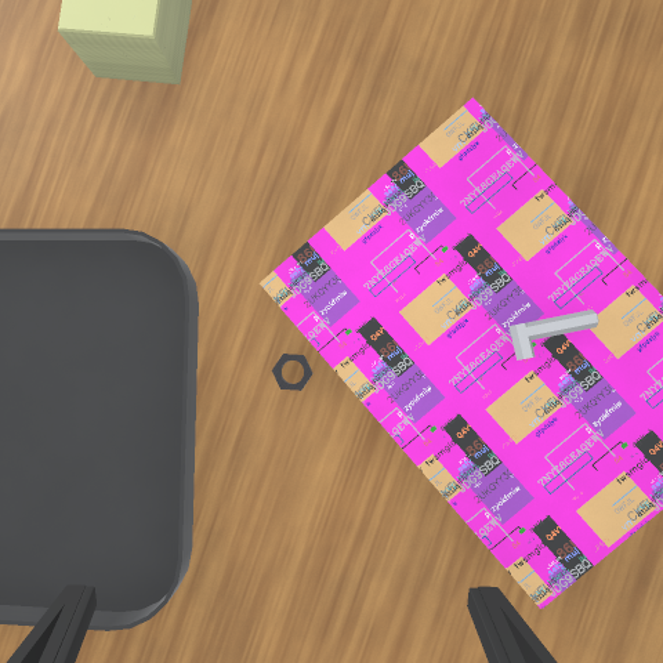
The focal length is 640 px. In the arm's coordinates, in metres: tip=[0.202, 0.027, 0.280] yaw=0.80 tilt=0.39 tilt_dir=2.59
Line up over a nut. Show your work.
Nut: at (283, 381)
Spot straight below the gripper: (316, 453)
Gap right in the picture ≈ -0.018 m
Gap up in the picture ≈ 0.040 m
Picture right, in the arm's axes = (cos(yaw), sin(yaw)) = (cos(0.80), sin(0.80)) = (0.697, 0.717)
Picture up, in the arm's axes = (-sin(yaw), cos(yaw)) = (-0.717, 0.697)
Move = gap right * picture right + gap up * picture up = -0.018 * (0.697, 0.717) + 0.040 * (-0.717, 0.697) = (-0.041, 0.015) m
Goal = tip + move = (0.202, 0.027) + (-0.041, 0.015) = (0.161, 0.042) m
Length of the move = sqrt((-0.041)^2 + 0.015^2) = 0.044 m
Lined up already (within 0.02 m)? 0.044 >= 0.02, so no
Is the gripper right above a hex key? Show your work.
Hex key: at (549, 329)
Spot straight below the gripper: (316, 453)
Gap right in the picture ≈ 0.117 m
Gap up in the picture ≈ 0.066 m
Picture right, in the arm's axes = (cos(yaw), sin(yaw)) = (cos(0.80), sin(0.80)) = (0.697, 0.717)
Picture up, in the arm's axes = (-sin(yaw), cos(yaw)) = (-0.717, 0.697)
Move = gap right * picture right + gap up * picture up = 0.117 * (0.697, 0.717) + 0.066 * (-0.717, 0.697) = (0.034, 0.130) m
Goal = tip + move = (0.202, 0.027) + (0.034, 0.130) = (0.236, 0.157) m
Length of the move = sqrt(0.034^2 + 0.130^2) = 0.134 m
Lined up (within 0.02 m)? 0.134 >= 0.02, so no
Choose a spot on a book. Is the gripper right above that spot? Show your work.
Book: at (456, 373)
Spot straight below the gripper: (316, 453)
Gap right in the picture ≈ 0.073 m
Gap up in the picture ≈ 0.044 m
Picture right, in the arm's axes = (cos(yaw), sin(yaw)) = (cos(0.80), sin(0.80)) = (0.697, 0.717)
Picture up, in the arm's axes = (-sin(yaw), cos(yaw)) = (-0.717, 0.697)
Move = gap right * picture right + gap up * picture up = 0.073 * (0.697, 0.717) + 0.044 * (-0.717, 0.697) = (0.019, 0.083) m
Goal = tip + move = (0.202, 0.027) + (0.019, 0.083) = (0.221, 0.110) m
Length of the move = sqrt(0.019^2 + 0.083^2) = 0.085 m
Lined up (within 0.02 m)? 0.085 >= 0.02, so no
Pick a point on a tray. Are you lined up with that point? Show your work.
Tray: at (10, 423)
Spot straight below the gripper: (316, 453)
Gap right in the picture ≈ -0.175 m
Gap up in the picture ≈ 0.015 m
Picture right, in the arm's axes = (cos(yaw), sin(yaw)) = (cos(0.80), sin(0.80)) = (0.697, 0.717)
Picture up, in the arm's axes = (-sin(yaw), cos(yaw)) = (-0.717, 0.697)
Move = gap right * picture right + gap up * picture up = -0.175 * (0.697, 0.717) + 0.015 * (-0.717, 0.697) = (-0.133, -0.115) m
Goal = tip + move = (0.202, 0.027) + (-0.133, -0.115) = (0.069, -0.088) m
Length of the move = sqrt((-0.133)^2 + (-0.115)^2) = 0.176 m
Lined up (within 0.02 m)? 0.176 >= 0.02, so no
